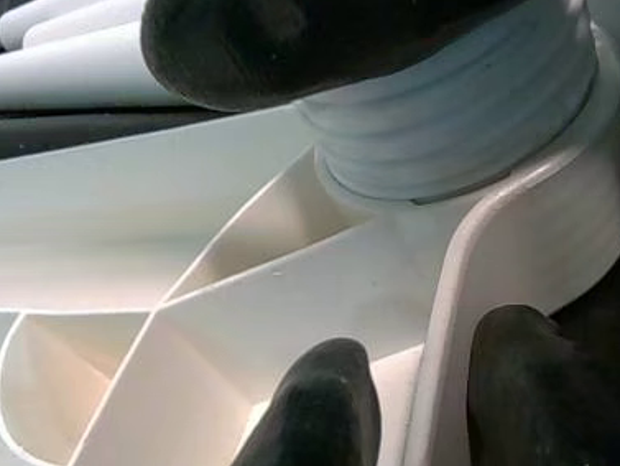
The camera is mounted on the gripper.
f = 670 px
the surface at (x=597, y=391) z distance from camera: 69 mm.
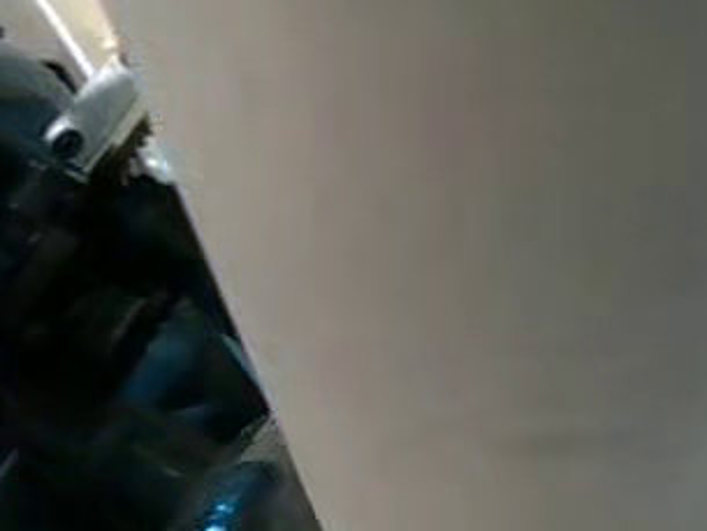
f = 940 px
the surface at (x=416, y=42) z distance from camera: 47 mm.
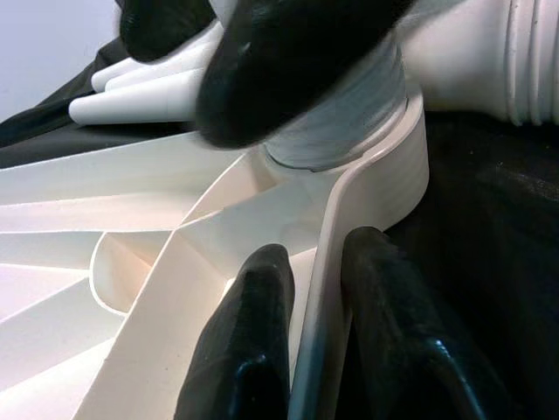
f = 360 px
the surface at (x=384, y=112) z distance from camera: 109 mm.
